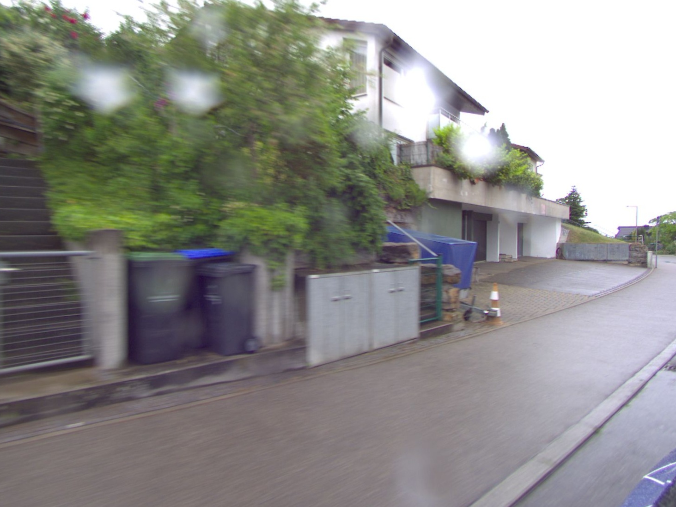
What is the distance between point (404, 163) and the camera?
43.2 feet

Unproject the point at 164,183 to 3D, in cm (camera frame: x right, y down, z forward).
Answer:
(-208, -81, 531)

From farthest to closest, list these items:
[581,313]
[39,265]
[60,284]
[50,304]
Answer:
1. [581,313]
2. [39,265]
3. [60,284]
4. [50,304]

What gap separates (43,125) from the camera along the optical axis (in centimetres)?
657

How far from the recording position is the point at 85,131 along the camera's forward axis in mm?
6325

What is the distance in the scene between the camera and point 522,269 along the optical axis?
2029 cm

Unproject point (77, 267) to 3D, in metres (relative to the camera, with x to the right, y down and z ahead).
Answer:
(-2.27, 0.12, 3.79)

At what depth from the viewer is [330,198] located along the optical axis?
677 cm

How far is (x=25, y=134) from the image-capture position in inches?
290

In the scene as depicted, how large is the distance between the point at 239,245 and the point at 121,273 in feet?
4.61

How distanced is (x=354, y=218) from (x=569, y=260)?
966 inches

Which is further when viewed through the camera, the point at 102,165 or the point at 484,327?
the point at 484,327

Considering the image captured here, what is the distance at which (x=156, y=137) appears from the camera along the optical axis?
206 inches

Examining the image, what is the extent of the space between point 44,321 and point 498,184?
16.4 m

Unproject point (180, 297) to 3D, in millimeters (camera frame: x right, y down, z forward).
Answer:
(-1549, 417, 4386)

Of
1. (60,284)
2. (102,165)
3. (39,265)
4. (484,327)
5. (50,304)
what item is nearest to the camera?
(50,304)

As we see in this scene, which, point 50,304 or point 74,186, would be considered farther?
point 74,186

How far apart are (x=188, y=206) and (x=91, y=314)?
1.74 metres

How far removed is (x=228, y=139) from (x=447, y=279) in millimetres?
4442

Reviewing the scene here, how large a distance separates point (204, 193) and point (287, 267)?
4.70 ft

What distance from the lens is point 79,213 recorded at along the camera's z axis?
4.80 meters

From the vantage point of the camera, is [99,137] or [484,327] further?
[484,327]

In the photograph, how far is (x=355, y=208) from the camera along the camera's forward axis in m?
6.87
